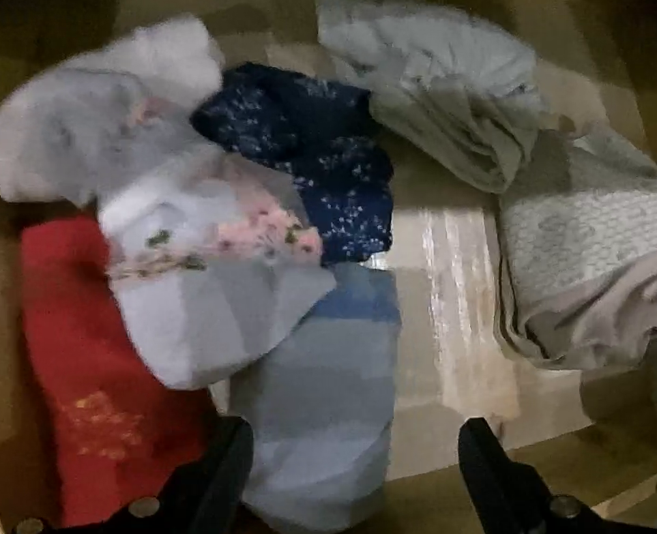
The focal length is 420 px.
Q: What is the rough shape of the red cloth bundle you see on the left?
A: It is a long, roughly rectangular bundle.
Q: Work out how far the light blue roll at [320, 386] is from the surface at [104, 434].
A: 80 millimetres
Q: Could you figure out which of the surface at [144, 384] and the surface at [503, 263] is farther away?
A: the surface at [503, 263]
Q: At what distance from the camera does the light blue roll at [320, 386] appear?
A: 141 millimetres
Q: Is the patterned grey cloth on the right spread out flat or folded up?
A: It is folded up.
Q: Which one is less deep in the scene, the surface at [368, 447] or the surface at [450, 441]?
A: the surface at [368, 447]
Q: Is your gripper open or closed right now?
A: Your gripper is open, with its two jaws well apart.
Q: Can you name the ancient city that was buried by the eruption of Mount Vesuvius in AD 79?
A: Pompeii
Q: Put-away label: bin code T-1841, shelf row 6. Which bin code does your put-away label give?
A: The label gives bin code T-1841.
